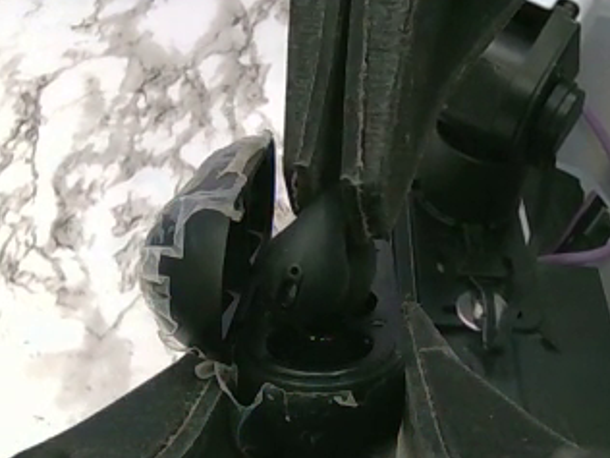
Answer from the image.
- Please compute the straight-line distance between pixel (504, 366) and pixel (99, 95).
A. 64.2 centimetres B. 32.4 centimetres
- B
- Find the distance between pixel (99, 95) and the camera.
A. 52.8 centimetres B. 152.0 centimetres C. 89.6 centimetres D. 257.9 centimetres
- A
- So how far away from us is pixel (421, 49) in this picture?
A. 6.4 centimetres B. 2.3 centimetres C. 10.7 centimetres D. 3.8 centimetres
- C
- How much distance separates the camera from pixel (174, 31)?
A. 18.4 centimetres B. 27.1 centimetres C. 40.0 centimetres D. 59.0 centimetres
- D
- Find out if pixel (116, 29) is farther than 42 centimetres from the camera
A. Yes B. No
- A
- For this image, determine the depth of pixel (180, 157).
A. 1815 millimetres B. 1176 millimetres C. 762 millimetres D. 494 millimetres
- D
